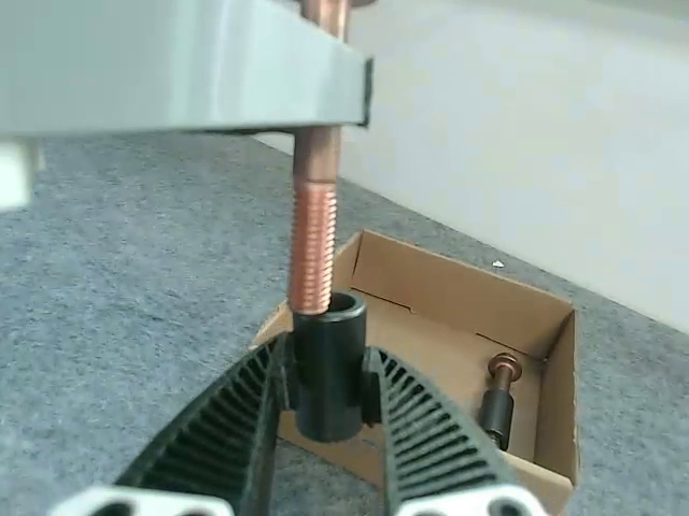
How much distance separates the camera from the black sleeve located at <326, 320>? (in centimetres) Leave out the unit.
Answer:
11.3
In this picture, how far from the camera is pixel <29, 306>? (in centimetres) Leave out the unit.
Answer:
30.3
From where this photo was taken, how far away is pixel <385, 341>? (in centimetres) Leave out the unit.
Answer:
33.0
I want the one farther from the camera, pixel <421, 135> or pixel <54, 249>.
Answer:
pixel <421, 135>
